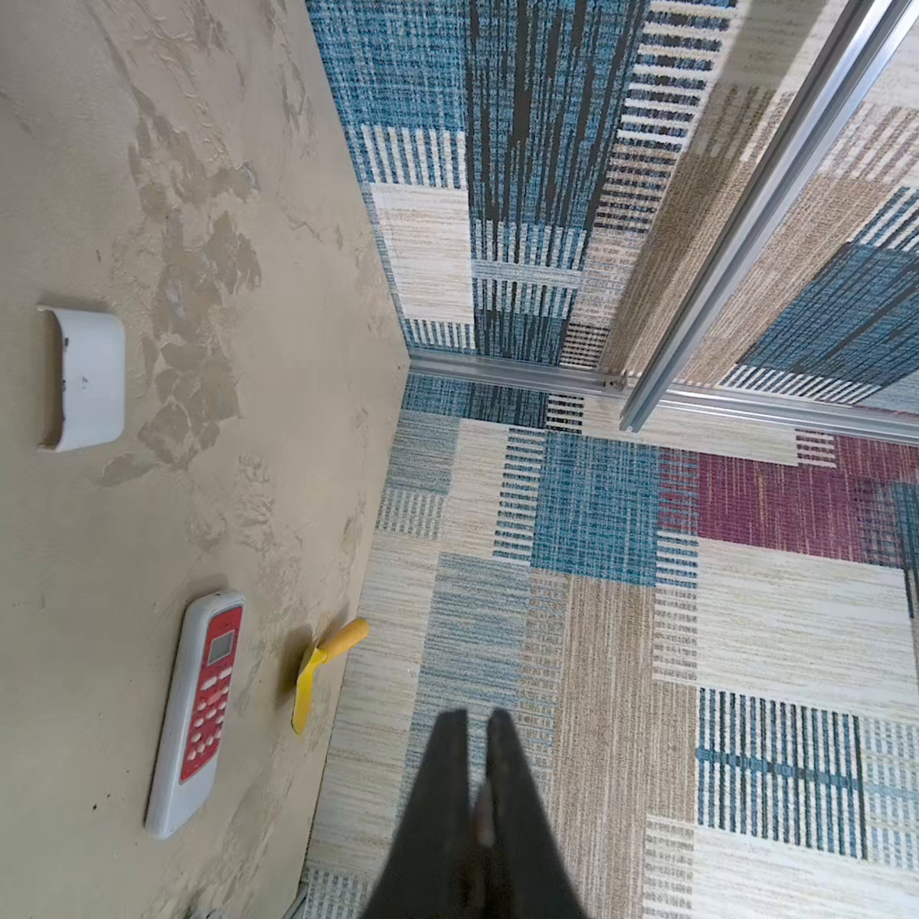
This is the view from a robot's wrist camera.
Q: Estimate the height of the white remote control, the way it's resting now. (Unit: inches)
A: I'd say 0.8 inches.
